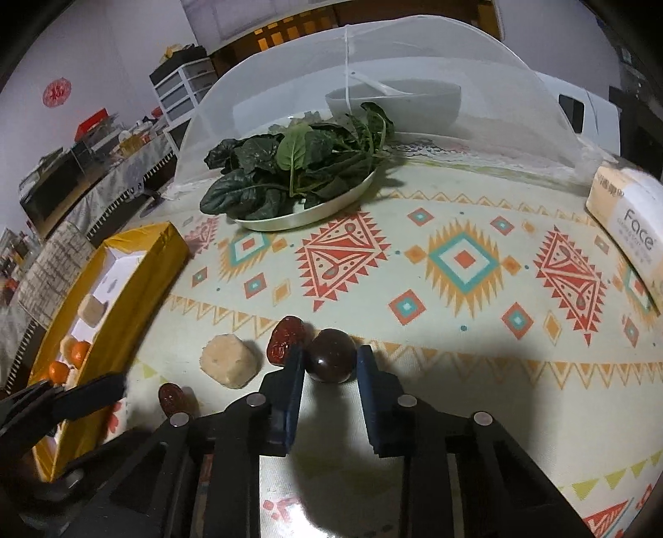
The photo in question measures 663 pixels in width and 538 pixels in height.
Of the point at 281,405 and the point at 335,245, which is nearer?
the point at 281,405

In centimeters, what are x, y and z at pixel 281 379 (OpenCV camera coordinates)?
(-1.7, 3.5, 9.1)

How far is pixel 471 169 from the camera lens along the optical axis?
0.223 metres

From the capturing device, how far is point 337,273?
178mm

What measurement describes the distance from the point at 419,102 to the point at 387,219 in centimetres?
14.4

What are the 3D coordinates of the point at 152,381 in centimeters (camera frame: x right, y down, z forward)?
(-13.9, 7.6, 15.6)

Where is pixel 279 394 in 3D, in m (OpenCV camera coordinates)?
(-0.017, 0.038, 0.082)

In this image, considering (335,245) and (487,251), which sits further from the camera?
(335,245)

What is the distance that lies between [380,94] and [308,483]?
0.457 m

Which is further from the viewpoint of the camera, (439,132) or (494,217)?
(439,132)

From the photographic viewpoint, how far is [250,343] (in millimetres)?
159

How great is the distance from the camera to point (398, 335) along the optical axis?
13.7 centimetres

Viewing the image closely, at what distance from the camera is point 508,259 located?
146 mm

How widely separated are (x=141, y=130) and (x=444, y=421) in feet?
6.135

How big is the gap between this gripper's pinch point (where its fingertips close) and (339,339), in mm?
13

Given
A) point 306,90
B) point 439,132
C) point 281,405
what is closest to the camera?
point 281,405

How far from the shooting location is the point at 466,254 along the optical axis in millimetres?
159

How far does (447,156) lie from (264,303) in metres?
0.243

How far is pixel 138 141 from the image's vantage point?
102.6 cm

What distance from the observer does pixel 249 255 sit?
0.219 meters

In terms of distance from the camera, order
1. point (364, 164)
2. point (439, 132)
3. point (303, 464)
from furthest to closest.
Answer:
point (439, 132) > point (364, 164) > point (303, 464)

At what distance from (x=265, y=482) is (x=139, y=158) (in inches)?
64.84

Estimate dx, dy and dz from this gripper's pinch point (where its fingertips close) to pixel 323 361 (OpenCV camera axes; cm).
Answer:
(-0.3, -0.1, -1.3)

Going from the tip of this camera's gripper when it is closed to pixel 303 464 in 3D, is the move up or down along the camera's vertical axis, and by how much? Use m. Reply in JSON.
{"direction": "down", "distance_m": 0.053}

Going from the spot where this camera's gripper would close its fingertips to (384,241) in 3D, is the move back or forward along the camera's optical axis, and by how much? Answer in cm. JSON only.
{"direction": "forward", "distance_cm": 5.7}

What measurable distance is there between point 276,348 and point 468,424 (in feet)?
0.334

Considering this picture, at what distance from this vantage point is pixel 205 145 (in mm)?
385
